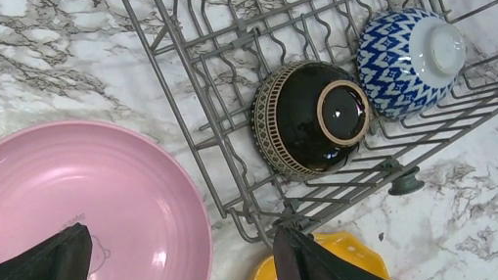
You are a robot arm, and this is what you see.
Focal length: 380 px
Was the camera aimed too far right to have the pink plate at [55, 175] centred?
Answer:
yes
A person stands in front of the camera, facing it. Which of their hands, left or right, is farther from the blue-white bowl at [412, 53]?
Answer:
right
